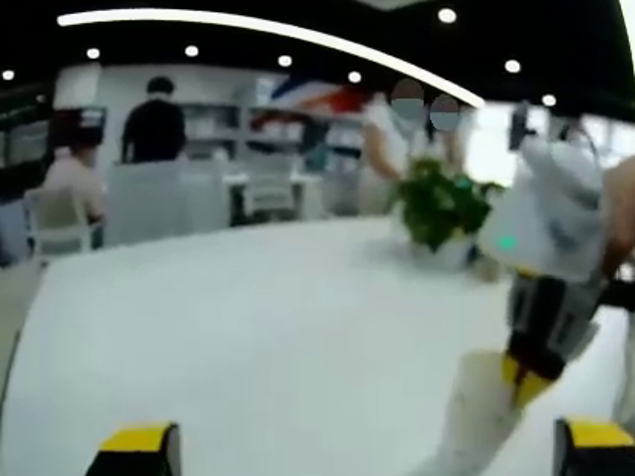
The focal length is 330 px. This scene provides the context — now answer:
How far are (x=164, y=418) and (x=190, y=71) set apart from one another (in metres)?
5.457

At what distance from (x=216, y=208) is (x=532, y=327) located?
112.2 centimetres

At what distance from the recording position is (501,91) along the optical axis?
5.189 metres

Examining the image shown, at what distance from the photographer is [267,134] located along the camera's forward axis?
540.6cm

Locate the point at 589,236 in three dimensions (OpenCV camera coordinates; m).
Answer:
(0.133, -0.006, 0.122)

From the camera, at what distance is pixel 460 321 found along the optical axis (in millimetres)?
594

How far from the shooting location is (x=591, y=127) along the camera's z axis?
388.0 cm

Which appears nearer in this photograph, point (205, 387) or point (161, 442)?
point (161, 442)

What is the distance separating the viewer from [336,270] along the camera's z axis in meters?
0.831

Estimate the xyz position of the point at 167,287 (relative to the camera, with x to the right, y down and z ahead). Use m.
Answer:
(-0.337, 0.099, 0.673)

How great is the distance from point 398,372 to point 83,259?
0.930m

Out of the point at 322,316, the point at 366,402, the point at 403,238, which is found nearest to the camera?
the point at 366,402

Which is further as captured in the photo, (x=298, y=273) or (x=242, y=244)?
(x=242, y=244)

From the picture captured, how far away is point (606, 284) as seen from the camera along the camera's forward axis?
14.9 centimetres

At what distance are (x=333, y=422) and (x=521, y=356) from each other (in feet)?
0.760

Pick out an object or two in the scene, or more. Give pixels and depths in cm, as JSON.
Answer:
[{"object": "potted green plant", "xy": [441, 202], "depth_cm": 77.8}, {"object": "white paper cup", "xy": [477, 429], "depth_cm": 21.6}, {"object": "white table", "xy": [261, 355], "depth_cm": 46.1}]

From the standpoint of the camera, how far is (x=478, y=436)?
0.709ft

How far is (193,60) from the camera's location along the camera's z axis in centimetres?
449.2
